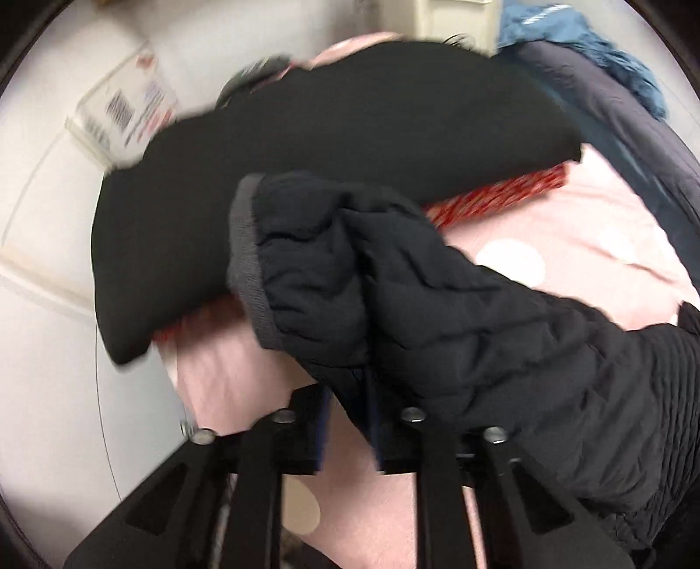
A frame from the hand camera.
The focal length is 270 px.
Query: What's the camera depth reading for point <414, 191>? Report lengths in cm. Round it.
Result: 17 cm.
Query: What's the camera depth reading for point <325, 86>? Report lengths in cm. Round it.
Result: 22 cm.
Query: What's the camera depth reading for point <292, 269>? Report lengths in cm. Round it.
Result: 10 cm.
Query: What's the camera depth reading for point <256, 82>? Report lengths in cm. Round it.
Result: 61 cm.
